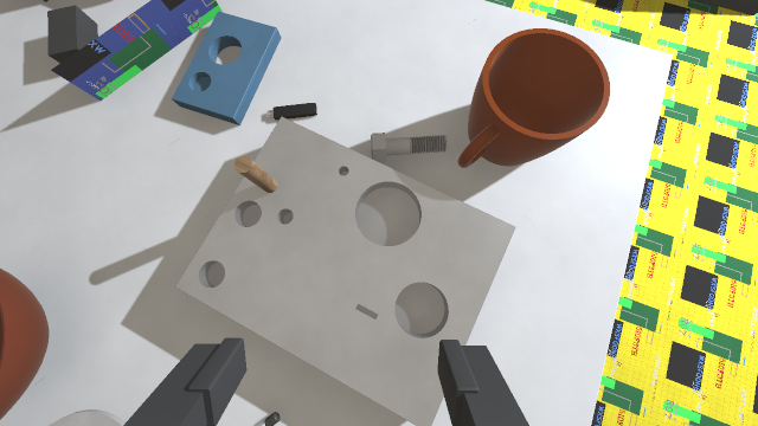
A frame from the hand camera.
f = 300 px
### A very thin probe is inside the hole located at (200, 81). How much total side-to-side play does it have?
About 2 centimeters.

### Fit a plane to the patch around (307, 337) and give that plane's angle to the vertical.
About 90 deg.

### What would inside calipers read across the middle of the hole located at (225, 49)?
About 3 centimeters.

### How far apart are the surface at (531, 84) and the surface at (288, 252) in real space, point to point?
About 26 centimeters.

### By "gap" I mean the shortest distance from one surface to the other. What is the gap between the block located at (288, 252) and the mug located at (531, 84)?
About 3 centimeters.

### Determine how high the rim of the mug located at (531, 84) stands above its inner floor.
About 7 centimeters.

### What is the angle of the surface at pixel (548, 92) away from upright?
About 9 deg.

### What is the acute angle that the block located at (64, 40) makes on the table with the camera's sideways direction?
About 76 deg.

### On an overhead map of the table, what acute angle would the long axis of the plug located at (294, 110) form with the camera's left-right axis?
About 6 deg.

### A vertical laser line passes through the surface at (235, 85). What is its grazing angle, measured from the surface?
About 90 deg.

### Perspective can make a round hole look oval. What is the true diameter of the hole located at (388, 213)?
About 5 centimeters.

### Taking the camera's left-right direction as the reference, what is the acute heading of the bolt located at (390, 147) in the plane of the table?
About 3 deg.

